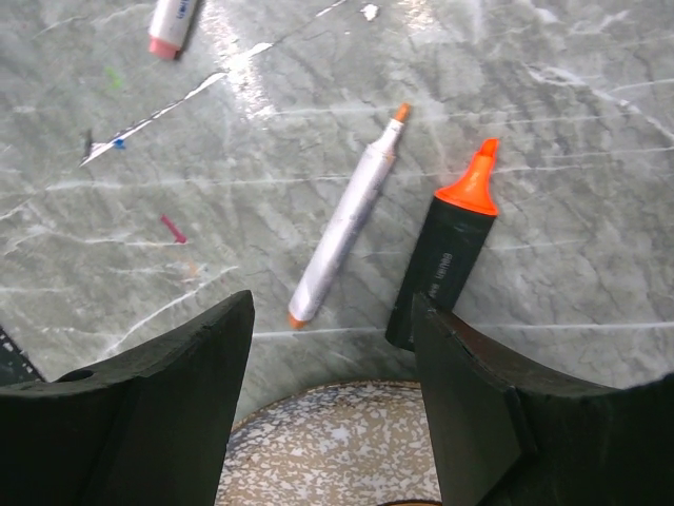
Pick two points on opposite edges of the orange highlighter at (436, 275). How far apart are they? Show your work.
Physical size ≈ 9.9 cm
Endpoints: (407, 349), (491, 140)
Size in the image = √((491 − 407)² + (349 − 140)²) = 225 px
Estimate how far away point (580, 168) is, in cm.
16.9
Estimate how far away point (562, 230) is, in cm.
17.8
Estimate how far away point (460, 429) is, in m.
0.085
